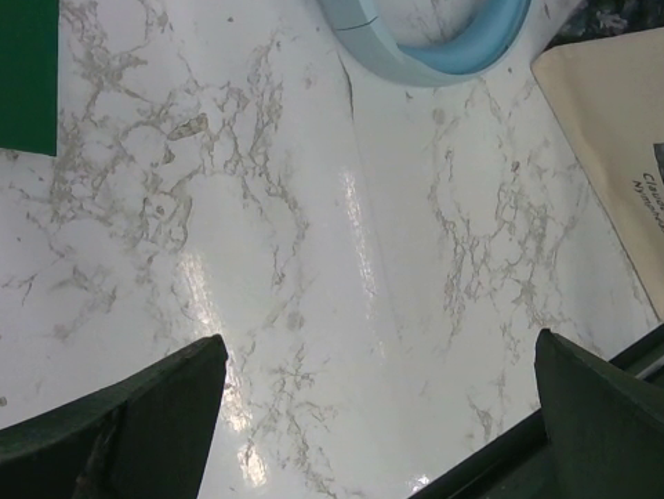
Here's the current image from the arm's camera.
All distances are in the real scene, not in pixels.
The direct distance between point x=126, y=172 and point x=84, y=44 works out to 6.6cm.
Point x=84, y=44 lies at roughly 29.5cm from the camera.
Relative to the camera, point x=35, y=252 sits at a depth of 28.4cm.
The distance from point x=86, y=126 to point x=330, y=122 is 14.8cm.
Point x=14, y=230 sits 27.9cm from the camera.
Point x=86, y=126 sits 29.5cm from the camera.
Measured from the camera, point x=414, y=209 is 40.8cm away.
